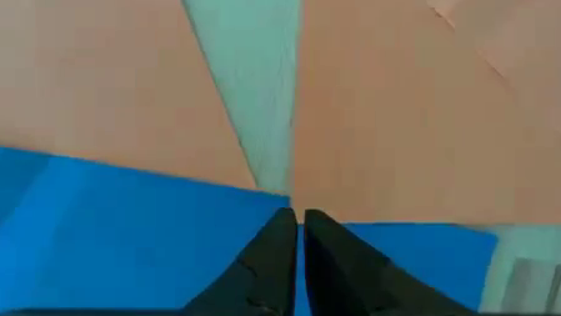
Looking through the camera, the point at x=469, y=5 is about 165 millimetres away.
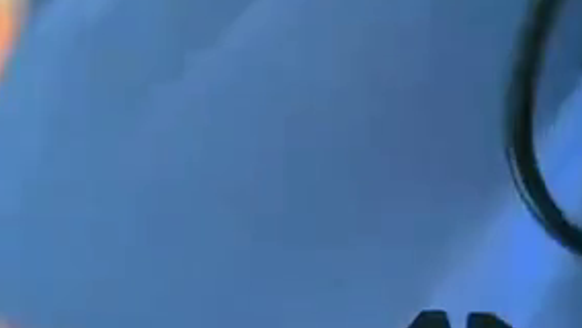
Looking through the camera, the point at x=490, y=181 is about 289 millimetres away.
